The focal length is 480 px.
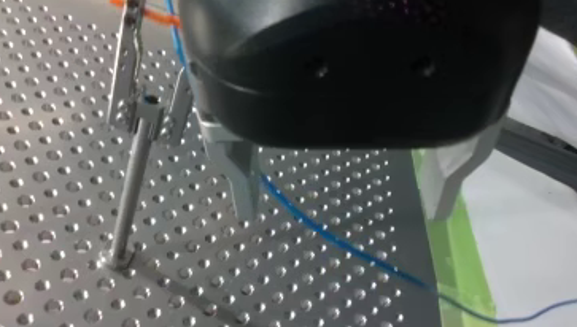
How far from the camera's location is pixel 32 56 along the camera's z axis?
1.246ft

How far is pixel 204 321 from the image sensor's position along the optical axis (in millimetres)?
280

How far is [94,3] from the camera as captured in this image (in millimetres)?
447

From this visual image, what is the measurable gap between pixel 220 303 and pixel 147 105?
0.139 m

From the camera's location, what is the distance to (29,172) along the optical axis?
307 mm

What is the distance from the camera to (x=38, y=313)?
0.826 feet

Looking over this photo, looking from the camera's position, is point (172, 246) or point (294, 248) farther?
point (294, 248)

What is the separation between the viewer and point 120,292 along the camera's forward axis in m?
0.274

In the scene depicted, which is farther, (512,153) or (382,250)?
(512,153)

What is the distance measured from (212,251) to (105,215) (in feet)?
0.228

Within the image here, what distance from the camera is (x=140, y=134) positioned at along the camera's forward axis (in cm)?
21.6

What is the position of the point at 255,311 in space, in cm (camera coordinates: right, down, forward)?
(-2.1, 9.2, 29.6)

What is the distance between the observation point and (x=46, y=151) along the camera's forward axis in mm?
322

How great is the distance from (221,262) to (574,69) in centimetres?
81.1

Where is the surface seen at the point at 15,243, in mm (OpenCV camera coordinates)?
(-152, 45, 274)

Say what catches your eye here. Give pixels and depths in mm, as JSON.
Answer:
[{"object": "upright post", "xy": [132, 192], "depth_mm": 244}, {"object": "orange-tabbed fork clip", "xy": [132, 65], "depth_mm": 193}]

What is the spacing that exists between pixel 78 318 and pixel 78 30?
25.6 centimetres

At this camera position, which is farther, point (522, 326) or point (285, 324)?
point (522, 326)
